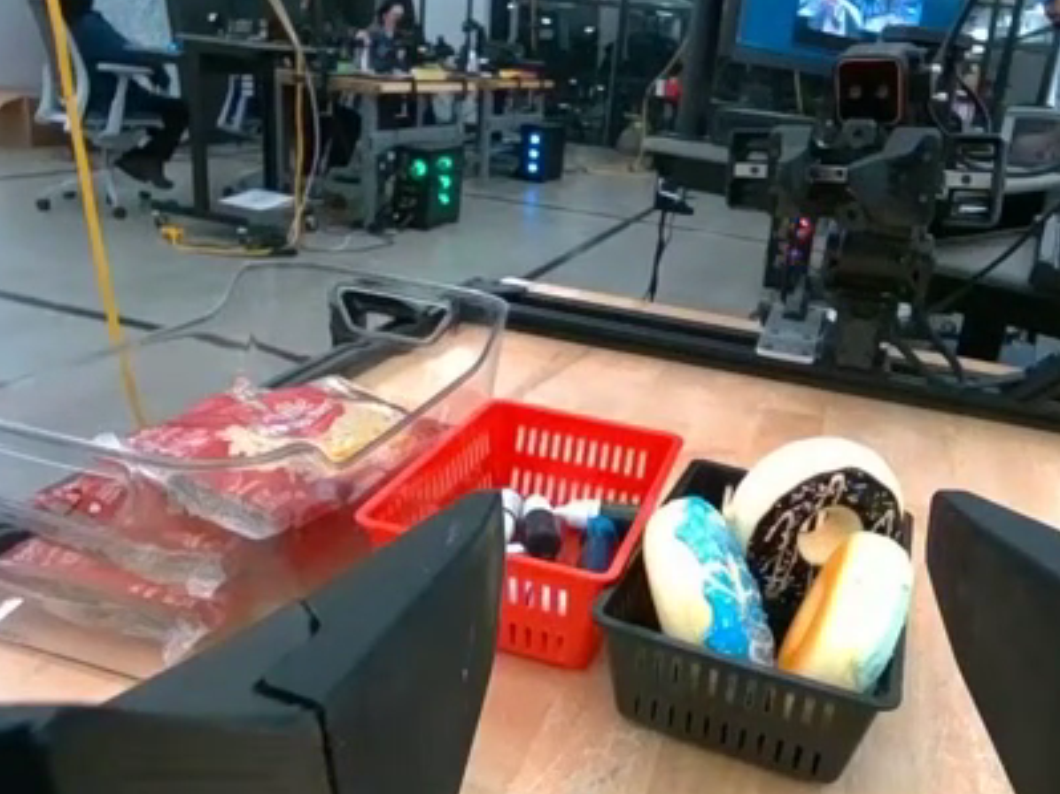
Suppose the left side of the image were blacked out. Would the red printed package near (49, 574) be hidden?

Yes.

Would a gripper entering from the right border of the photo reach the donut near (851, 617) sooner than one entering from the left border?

Yes.

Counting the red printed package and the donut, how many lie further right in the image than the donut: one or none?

None.

